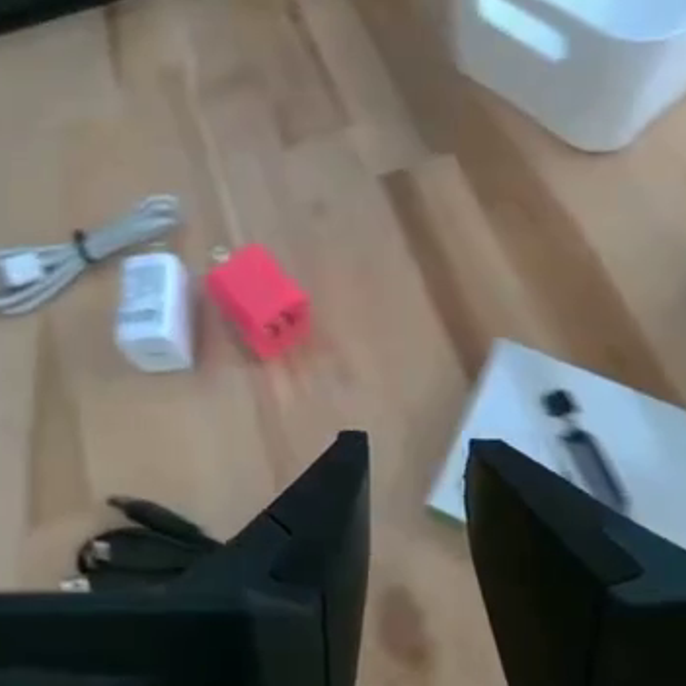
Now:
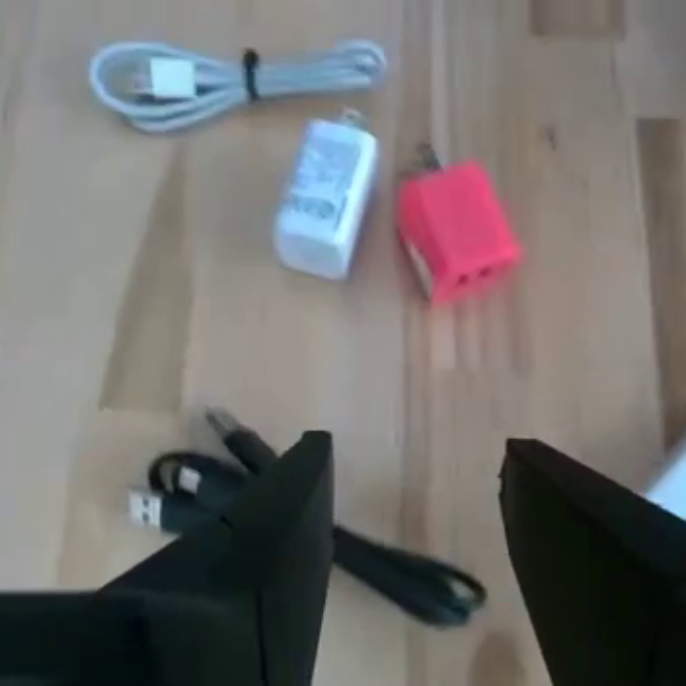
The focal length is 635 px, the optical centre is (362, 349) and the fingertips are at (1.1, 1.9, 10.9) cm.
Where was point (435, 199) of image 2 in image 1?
[230, 280]
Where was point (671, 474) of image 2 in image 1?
[473, 407]
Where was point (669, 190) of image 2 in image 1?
[417, 216]
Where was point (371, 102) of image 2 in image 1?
[178, 235]
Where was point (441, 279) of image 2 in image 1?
[253, 334]
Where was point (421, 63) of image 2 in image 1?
[210, 195]
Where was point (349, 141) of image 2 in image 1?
[154, 263]
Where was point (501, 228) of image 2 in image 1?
[285, 280]
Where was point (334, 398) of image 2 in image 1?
[209, 456]
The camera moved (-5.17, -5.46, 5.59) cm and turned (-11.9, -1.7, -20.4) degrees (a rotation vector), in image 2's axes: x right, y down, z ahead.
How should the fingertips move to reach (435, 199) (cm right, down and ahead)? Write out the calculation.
Same point in image 1: (230, 280)
Lens distortion: small
Without the rotation = (230, 280) rotated by (11.9, 1.7, 20.4) degrees = (301, 104)
Parallax in x = 301 - 435 = -134 px
Pixels from centre = 301 - 362 = -61 px
Depth = (focal length · move right - pixels from centre · move ahead) / parallax = (635 · (-5.17) - (-61) · 5.59) / (-134) = (-3282.95 - (-340.99)) / (-134) = -2941.96 / (-134) = 22.0 cm
Right of the camera = (x - centre x) · depth / focal length = (435 - 362) · 22.0 / 635 = 2.5 cm
Down from the camera = (y - centre y) · depth / focal length = (199 - 349) · 22.0 / 635 = -5.2 cm
From the fingertips = (right, down, depth) - fingertips = (2.5, -5.2, 22.0) - (1.1, 1.9, 10.9) = (1.4, -7.1, 11.1) cm
Between the fingers? no
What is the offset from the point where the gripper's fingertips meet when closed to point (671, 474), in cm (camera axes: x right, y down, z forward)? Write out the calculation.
Same point in image 1: (473, 407)
Lens distortion: small
Without the rotation = (473, 407) rotated by (11.9, 1.7, 20.4) degrees = (488, 316)
Parallax in x = 488 - 671 = -183 px
Pixels from centre = 488 - 362 = 126 px
Depth = (focal length · move right - pixels from centre · move ahead) / parallax = (635 · (-5.17) - 126 · 5.59) / (-183) = (-3282.95 - 704.34) / (-183) = -3987.29 / (-183) = 21.8 cm
Right of the camera = (x - centre x) · depth / focal length = (671 - 362) · 21.8 / 635 = 10.6 cm
Down from the camera = (y - centre y) · depth / focal length = (474 - 349) · 21.8 / 635 = 4.3 cm
From the fingertips = (right, down, depth) - fingertips = (10.6, 4.3, 21.8) - (1.1, 1.9, 10.9) = (9.5, 2.4, 10.9) cm
Between the fingers? no
